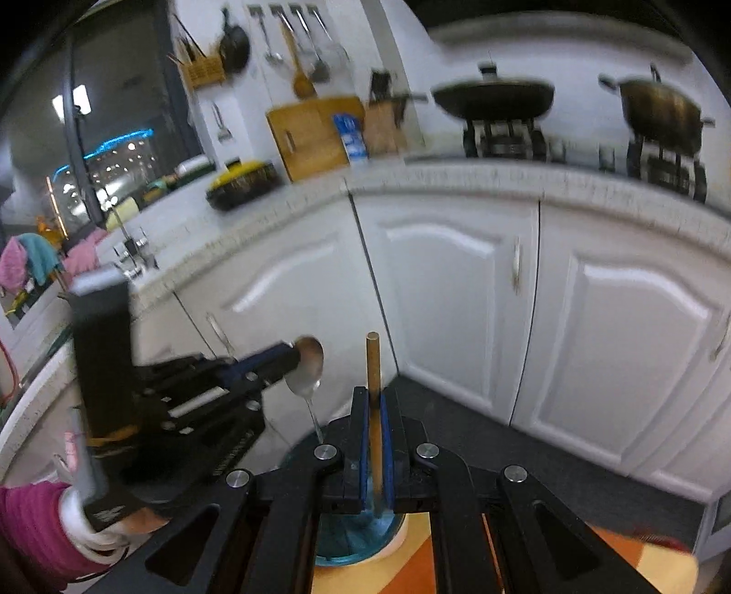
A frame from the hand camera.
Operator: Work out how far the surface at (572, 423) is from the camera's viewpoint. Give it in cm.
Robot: 55.1 centimeters.
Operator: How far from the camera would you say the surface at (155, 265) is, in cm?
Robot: 47.5 centimeters.
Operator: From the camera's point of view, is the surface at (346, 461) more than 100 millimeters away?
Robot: No.
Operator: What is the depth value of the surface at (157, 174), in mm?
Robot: 746 millimeters.
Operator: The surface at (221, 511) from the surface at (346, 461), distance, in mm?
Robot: 42 millimeters.
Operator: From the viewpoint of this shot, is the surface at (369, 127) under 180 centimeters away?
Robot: Yes.
